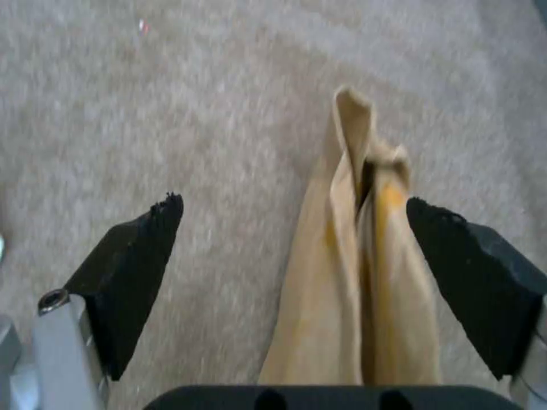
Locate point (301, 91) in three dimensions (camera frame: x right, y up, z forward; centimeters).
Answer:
(2.7, 8.5, 27.7)

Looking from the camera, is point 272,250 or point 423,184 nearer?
point 272,250

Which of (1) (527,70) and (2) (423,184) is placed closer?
(2) (423,184)

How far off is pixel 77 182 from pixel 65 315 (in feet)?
0.529

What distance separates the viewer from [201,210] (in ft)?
0.663

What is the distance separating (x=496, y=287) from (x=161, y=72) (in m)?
0.260

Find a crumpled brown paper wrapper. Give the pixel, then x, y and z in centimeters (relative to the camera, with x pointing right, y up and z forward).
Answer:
(354, 284), at (4.3, -3.3, 15.0)

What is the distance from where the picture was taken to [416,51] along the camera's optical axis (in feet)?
1.178

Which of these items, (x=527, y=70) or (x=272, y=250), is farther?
(x=527, y=70)

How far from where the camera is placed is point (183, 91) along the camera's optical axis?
0.244 m

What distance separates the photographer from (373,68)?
32.2 cm

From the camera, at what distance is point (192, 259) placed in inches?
7.33

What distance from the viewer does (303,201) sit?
0.702 feet

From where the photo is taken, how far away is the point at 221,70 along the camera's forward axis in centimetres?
26.6

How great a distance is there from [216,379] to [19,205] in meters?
0.151

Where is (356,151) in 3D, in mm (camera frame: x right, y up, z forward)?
(50, 25, 170)

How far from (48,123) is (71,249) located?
3.29 inches

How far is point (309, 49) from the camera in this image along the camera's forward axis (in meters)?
0.309
